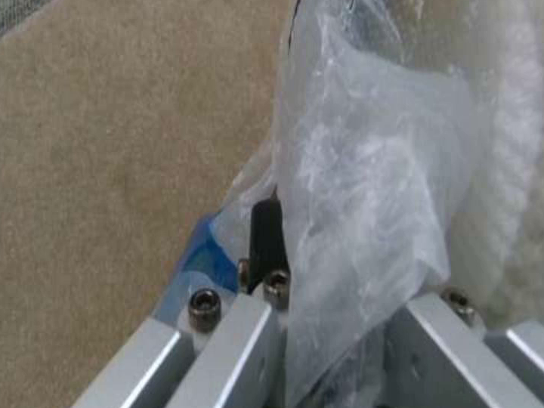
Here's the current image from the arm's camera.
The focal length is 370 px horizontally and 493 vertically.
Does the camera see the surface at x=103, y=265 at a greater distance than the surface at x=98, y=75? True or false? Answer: False.
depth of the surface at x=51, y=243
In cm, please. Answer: In camera coordinates, the surface at x=51, y=243 has a depth of 34.6 centimetres.
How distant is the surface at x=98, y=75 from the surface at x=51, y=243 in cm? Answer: The vector from the surface at x=51, y=243 to the surface at x=98, y=75 has a length of 15.8 centimetres.
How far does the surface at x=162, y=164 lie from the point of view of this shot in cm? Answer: The surface at x=162, y=164 is at a depth of 40.8 centimetres.
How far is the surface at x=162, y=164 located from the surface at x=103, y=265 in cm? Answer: The distance from the surface at x=162, y=164 to the surface at x=103, y=265 is 10.3 centimetres.
